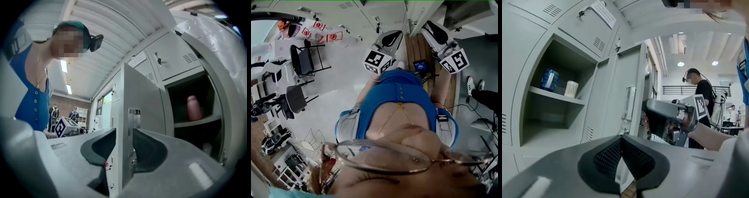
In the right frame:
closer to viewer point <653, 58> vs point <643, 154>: point <643, 154>
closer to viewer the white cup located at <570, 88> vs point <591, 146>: point <591, 146>
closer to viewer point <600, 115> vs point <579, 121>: point <600, 115>
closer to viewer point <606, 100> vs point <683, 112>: point <683, 112>
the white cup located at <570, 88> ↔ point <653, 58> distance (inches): 215
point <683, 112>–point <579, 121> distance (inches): 18
